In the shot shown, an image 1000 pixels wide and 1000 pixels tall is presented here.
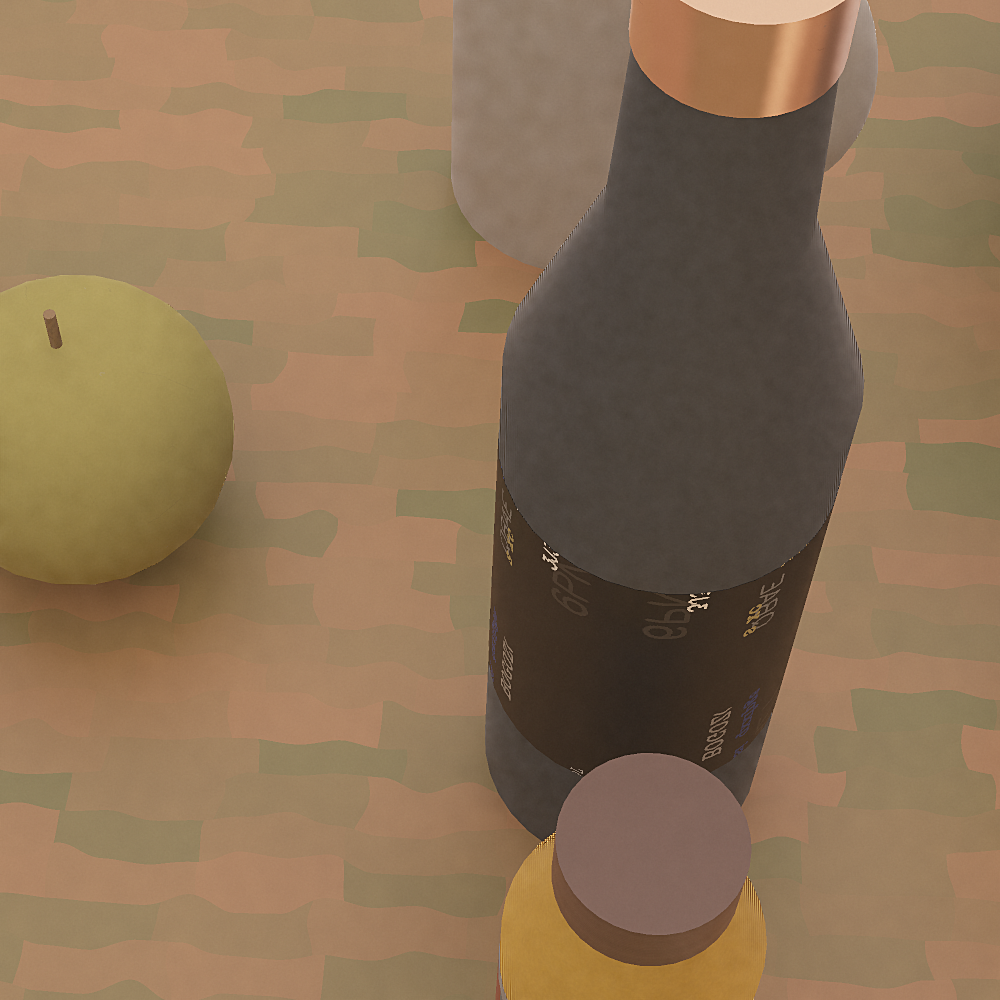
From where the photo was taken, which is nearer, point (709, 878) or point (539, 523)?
point (709, 878)

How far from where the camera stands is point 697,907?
322mm

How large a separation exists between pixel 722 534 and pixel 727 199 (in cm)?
6.6

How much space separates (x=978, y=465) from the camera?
51.4 cm

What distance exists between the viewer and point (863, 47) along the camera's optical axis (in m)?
0.48

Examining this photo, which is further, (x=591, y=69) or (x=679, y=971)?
(x=591, y=69)

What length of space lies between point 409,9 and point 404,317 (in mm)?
107

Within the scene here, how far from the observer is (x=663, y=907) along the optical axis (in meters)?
0.32

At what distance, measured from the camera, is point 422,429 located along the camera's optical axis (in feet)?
1.69

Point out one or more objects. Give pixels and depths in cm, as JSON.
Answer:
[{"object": "bottle", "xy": [674, 414], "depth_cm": 32.7}]

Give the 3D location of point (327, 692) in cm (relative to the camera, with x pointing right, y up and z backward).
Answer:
(-3.8, -4.3, -47.6)

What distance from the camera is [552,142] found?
0.50 metres

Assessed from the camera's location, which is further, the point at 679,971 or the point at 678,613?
the point at 678,613

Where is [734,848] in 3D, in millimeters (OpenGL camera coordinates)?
(36, -53, -327)

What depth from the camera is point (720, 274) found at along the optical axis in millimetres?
310

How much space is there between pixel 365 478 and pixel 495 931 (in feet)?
0.38

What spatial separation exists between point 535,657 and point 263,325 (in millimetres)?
165

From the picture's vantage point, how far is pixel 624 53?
1.565 ft
